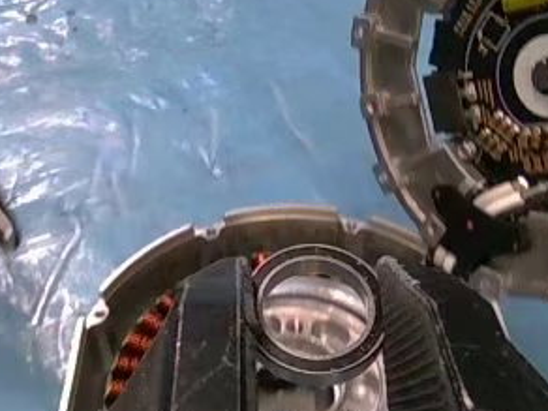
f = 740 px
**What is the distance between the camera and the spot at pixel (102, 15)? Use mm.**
338 mm.

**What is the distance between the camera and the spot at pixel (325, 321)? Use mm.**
101 mm.

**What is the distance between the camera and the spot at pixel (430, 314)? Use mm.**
81 mm.

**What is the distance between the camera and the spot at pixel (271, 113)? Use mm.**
275 mm.

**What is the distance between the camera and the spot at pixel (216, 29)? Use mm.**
324 mm.

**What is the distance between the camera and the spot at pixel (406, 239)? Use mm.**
174 mm.

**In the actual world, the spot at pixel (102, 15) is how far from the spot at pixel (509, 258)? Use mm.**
243 mm.

